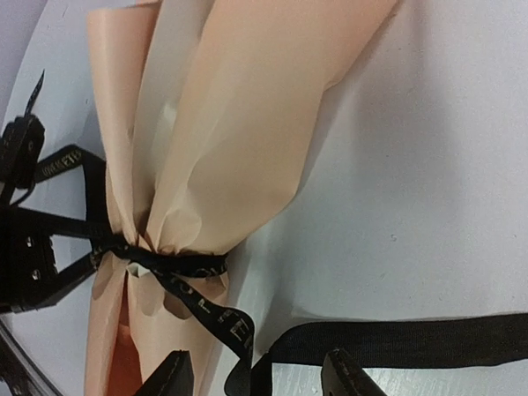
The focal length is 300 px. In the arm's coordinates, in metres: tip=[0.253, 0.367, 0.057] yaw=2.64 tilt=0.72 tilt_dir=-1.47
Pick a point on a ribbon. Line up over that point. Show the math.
Ribbon: at (201, 303)
Where the gripper would land: (313, 323)
Gap right in the image ≈ -0.031 m
Gap up in the image ≈ 0.017 m
Image right, in the arm's axes = (cos(yaw), sin(yaw)) = (cos(2.64), sin(2.64)) = (-0.877, 0.481)
Image up, in the arm's axes = (-sin(yaw), cos(yaw)) = (-0.481, -0.877)
Move = gap right × image right + gap up × image up = -0.031 × (-0.877, 0.481) + 0.017 × (-0.481, -0.877) = (0.019, -0.030) m
Target = tip + move = (0.253, 0.367) + (0.019, -0.030) = (0.272, 0.337) m
Length of the move = √(0.019² + (-0.030)²) = 0.036 m
Lined up before the move (within 0.02 m)? 0.036 ≥ 0.02, so no
